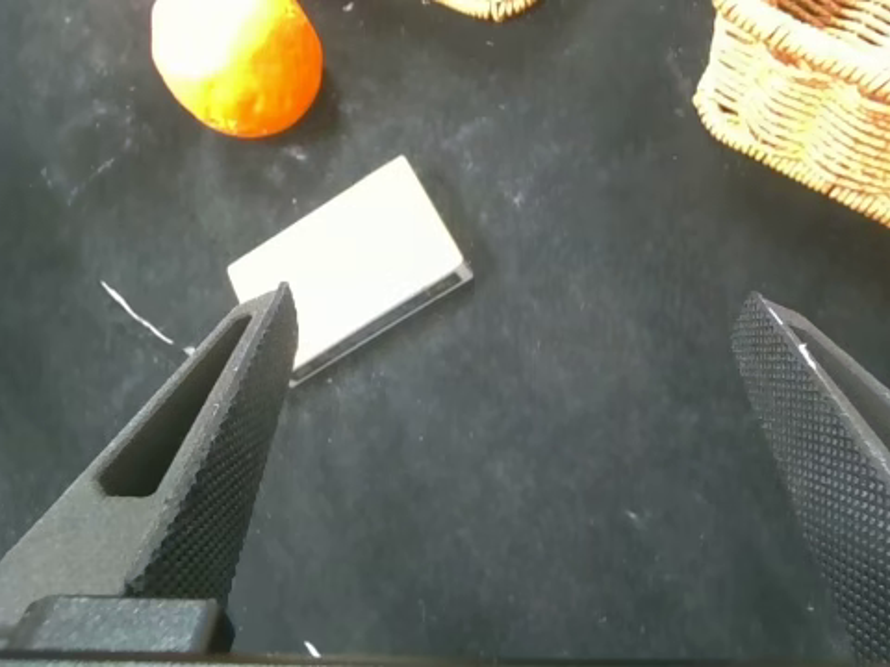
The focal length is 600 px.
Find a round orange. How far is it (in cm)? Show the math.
Location: (238, 47)
Opposite edges: (158, 68), (321, 68)
Size in the image = 321 − 158 = 163 px
True size ≈ 7.1 cm
Distance from the camera = focal length × true size / size in the image = 600 × 7.1 / 163 = 26.1 cm
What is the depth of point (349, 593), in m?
0.240
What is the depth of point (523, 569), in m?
0.225
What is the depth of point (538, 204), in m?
0.262
